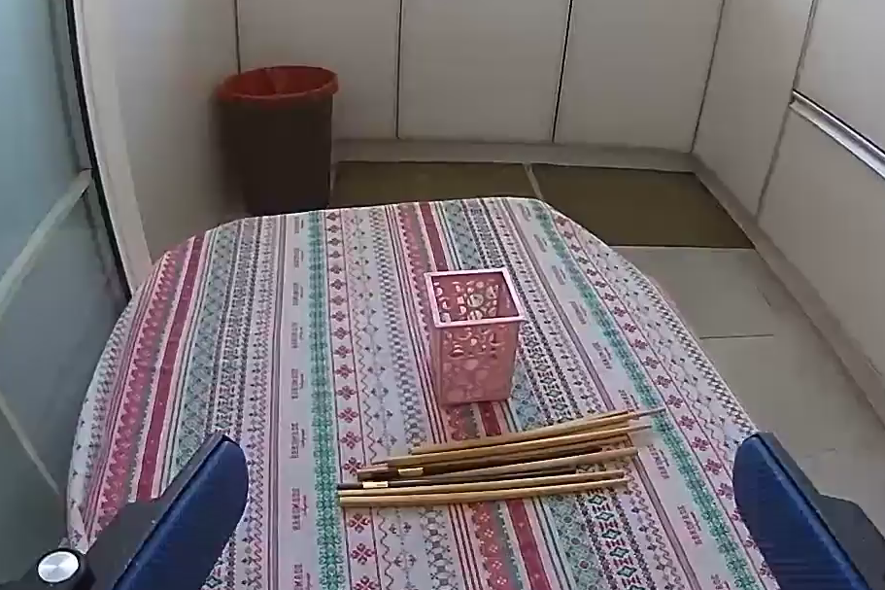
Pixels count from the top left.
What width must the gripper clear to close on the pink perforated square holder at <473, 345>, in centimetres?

Approximately 7.6 cm.

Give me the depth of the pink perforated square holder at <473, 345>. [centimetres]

Approximately 50.7 cm.

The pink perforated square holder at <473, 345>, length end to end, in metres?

Approximately 0.123 m.

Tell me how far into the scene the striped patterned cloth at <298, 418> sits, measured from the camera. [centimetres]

Approximately 51.1 cm.

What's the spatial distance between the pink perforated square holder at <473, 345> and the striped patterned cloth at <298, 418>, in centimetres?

Approximately 17.3 cm.

